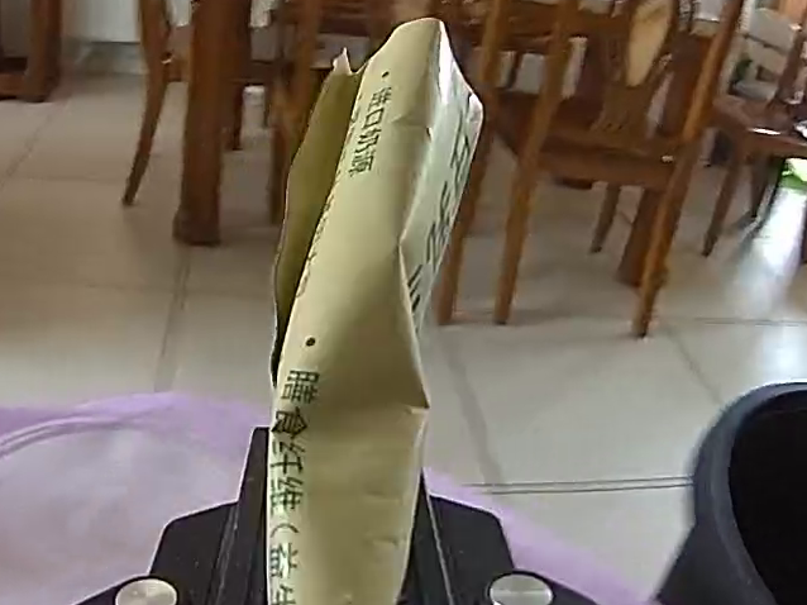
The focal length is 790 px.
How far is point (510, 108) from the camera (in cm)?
198.2
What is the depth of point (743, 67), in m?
3.113
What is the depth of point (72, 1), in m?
3.223
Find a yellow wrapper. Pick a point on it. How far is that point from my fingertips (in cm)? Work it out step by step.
Where the fingertips would meet: at (332, 464), depth ≈ 13.1 cm
Yellow wrapper: at (351, 425), depth ≈ 9.5 cm
Ahead = object depth − fingertip depth = 9.5 − 13.1 = -3.6 cm
Right of the fingertips ≈ 0.2 cm
Down from the fingertips ≈ -1.4 cm
Total distance = √(ahead² + right² + down²) = √((-3.6)² + 0.2² + (-1.4)²) = 3.9 cm
